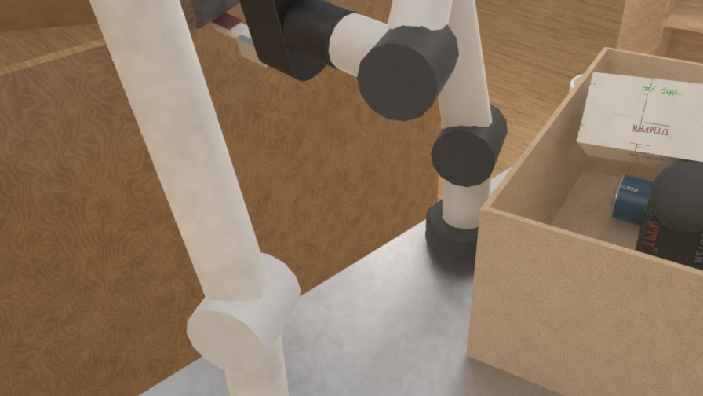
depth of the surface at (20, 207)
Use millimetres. 782 mm
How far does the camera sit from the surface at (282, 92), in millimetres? 983 mm
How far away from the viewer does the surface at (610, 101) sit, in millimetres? 670 mm
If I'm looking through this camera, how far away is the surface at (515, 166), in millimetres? 591 mm
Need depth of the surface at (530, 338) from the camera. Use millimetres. 582 mm
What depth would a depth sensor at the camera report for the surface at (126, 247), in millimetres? 907 mm
